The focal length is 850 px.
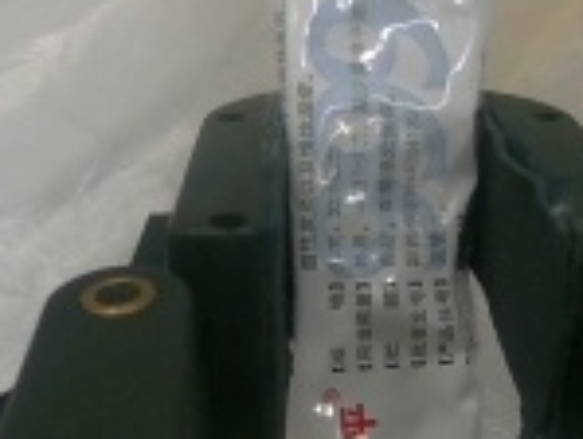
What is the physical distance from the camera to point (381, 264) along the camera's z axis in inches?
3.73

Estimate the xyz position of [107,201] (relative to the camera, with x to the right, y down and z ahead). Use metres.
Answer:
(-0.029, -0.003, 0.135)

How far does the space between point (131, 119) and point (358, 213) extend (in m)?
0.061

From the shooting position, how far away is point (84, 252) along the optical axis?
0.132 metres

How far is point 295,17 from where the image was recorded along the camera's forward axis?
87 mm

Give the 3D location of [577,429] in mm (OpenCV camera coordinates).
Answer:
(28, 21, 82)

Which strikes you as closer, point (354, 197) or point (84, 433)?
point (84, 433)

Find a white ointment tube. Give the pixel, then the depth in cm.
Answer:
[381, 146], 9.0 cm

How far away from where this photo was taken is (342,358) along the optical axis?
0.095m

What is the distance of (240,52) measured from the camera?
150 millimetres

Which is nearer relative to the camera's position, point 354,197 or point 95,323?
point 95,323

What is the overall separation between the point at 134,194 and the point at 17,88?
1.14 inches

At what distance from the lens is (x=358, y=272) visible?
0.095m

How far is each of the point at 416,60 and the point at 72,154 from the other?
71mm

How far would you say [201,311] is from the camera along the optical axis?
8.0 centimetres

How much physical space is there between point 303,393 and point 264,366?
0.015 meters

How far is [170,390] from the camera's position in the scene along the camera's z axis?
0.064 m
